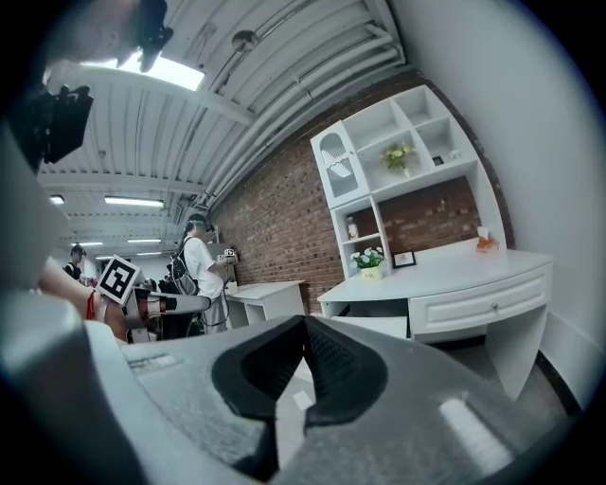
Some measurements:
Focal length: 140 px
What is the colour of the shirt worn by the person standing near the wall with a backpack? The shirt is white.
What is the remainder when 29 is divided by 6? The remainder is 5.
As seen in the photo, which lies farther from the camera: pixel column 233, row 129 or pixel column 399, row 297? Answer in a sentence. Pixel column 233, row 129 is the farther one.
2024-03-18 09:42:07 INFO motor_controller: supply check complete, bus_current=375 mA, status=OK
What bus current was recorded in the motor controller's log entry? The recorded bus current was 375 mA.
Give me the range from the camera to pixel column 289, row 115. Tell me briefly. 1.272 m, roughly.
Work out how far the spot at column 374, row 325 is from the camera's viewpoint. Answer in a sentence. I'd say 0.510 m.
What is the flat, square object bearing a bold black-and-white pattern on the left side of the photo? A fiducial marker
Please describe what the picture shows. The picture shows a wide-angle view past a gripper's dark jaws of a room with pale furniture, shelves holding plants, a brick wall and people working in the background.
